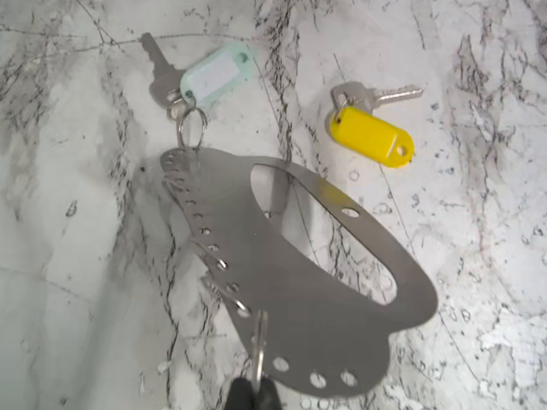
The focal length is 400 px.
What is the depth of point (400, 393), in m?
0.19
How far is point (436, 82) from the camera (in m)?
0.24
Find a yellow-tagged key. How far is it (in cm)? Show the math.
Position in the image: (358, 130)
Edge pixels: (331, 118), (412, 155)
Size in pixels = √((412 − 331)² + (155 − 118)²) = 89 px
Actual size ≈ 4.9 cm
Depth = focal length × actual size ÷ size in pixels = 400 × 4.9 ÷ 89 = 22.0 cm
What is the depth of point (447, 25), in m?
0.26
